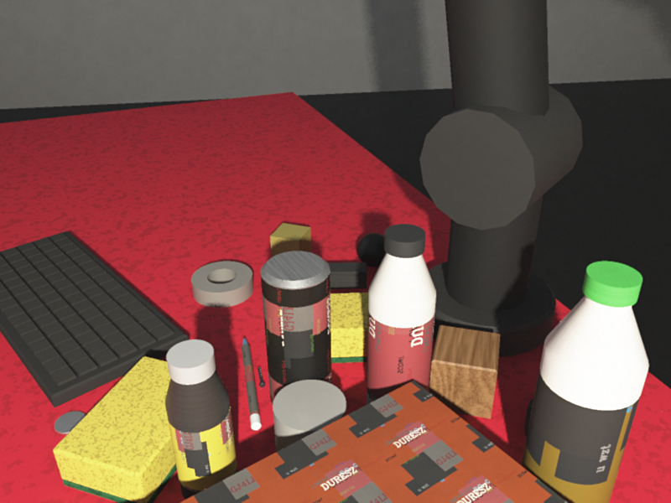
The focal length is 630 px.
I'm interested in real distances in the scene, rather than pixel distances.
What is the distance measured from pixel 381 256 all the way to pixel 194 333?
22.6cm

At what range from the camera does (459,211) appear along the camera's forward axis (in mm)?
545

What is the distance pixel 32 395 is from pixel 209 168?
54.4 centimetres

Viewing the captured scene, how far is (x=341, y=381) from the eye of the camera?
0.562 metres

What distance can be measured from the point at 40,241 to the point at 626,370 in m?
0.670

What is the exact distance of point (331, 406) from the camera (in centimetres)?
47.1

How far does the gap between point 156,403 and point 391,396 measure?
182 millimetres

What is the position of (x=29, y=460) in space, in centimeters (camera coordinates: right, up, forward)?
(-23.6, -16.2, 48.5)

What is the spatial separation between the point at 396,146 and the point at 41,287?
2.396m

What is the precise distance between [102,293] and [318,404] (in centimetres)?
30.8

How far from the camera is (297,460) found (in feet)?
1.363

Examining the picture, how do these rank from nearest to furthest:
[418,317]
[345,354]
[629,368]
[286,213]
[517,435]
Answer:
1. [629,368]
2. [418,317]
3. [517,435]
4. [345,354]
5. [286,213]

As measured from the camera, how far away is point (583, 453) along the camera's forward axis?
38.9 cm

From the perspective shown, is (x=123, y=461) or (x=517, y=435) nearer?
(x=123, y=461)

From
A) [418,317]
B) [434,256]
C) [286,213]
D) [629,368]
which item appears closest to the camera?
[629,368]

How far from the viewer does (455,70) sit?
521 mm

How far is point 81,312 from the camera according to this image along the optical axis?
632 mm

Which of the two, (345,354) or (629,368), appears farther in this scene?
(345,354)

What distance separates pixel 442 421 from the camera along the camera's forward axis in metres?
0.446

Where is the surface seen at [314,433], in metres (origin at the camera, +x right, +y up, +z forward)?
(-0.014, -0.127, 0.436)

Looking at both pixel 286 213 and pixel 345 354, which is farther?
pixel 286 213

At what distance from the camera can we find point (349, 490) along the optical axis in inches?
15.52

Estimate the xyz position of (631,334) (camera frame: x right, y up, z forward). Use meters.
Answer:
(0.170, -0.048, 0.362)
